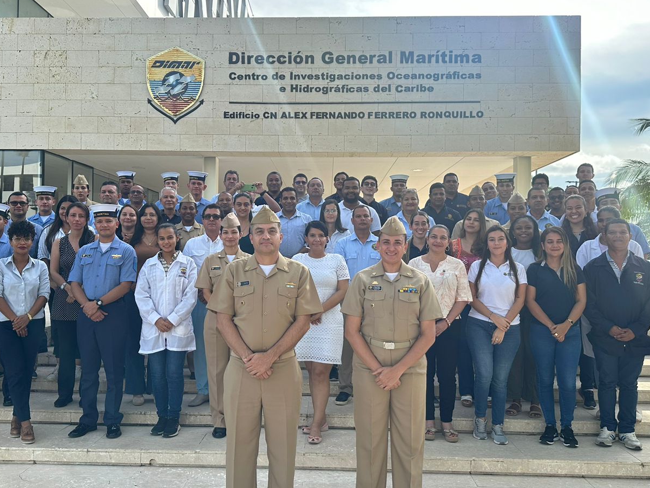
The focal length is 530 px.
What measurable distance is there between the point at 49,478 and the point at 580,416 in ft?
15.0

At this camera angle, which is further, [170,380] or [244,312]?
[170,380]

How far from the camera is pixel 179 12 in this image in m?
22.0

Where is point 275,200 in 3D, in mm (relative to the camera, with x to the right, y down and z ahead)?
(-665, -589, 7055)

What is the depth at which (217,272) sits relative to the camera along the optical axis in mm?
4567

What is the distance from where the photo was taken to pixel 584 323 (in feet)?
16.1

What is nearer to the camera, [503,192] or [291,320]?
[291,320]

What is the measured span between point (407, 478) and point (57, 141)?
1081cm

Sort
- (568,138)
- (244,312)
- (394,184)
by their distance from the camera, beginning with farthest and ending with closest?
(568,138) > (394,184) > (244,312)

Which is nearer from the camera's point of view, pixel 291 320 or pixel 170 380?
pixel 291 320

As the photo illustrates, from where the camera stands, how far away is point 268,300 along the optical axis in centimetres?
334

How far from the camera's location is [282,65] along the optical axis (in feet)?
37.8

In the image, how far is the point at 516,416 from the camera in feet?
16.3

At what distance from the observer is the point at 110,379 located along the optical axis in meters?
4.54

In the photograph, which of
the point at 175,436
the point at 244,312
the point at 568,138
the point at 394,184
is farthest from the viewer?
the point at 568,138

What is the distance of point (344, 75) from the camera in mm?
11535

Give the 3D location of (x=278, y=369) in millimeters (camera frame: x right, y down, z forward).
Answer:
(-290, 786, 3301)

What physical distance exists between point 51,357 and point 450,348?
181 inches

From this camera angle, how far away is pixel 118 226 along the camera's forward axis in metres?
5.79

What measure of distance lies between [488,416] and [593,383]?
1.13 meters

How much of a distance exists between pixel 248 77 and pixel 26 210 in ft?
22.9

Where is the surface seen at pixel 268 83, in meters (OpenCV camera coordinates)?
(-1.25, -3.53, 11.52)

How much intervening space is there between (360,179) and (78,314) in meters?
10.4
